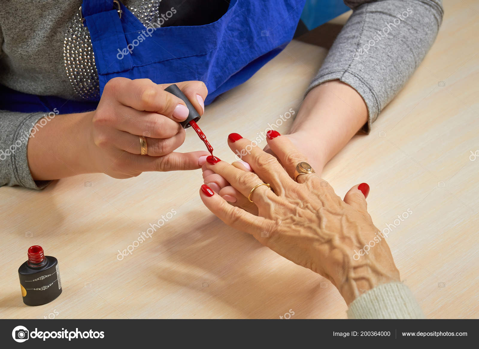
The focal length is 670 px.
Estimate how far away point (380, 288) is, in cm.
50.7
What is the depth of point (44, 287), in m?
0.532
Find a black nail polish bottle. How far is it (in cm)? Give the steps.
Pixel: (39, 277)
Opposite edges: (38, 245), (40, 304)
Size in pixels = √((40 - 38)² + (304 - 245)²) = 59 px
True size ≈ 4.7 cm
Depth = focal length × true size / size in pixels = 670 × 4.7 / 59 = 53.4 cm
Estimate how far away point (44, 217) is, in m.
0.612
